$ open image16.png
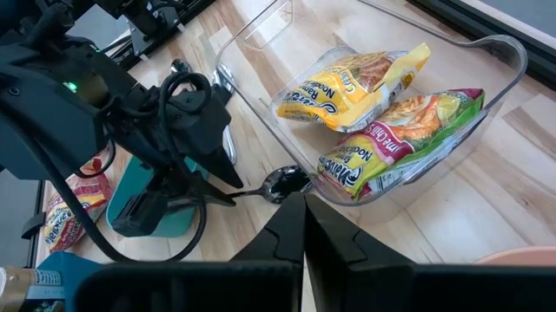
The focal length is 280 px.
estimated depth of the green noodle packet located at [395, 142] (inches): 8.1
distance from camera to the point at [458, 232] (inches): 9.6
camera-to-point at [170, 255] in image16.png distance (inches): 14.5
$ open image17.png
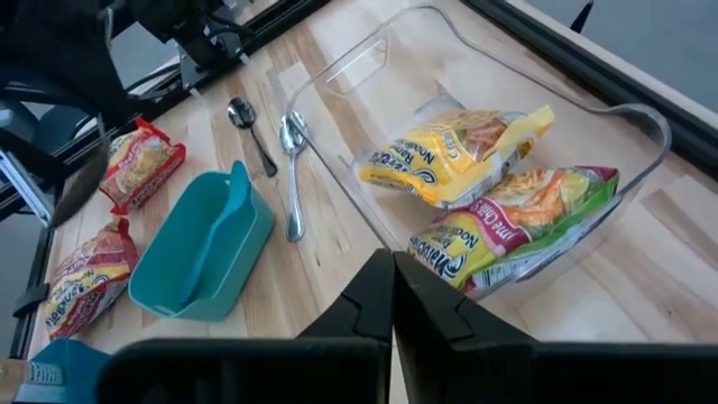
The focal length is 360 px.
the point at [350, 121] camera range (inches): 17.8
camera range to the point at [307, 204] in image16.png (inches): 3.6
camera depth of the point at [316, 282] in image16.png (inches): 3.3
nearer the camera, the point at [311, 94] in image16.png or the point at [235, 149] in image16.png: point at [311, 94] in image16.png
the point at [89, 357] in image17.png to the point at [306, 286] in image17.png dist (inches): 9.6
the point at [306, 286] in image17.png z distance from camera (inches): 14.1
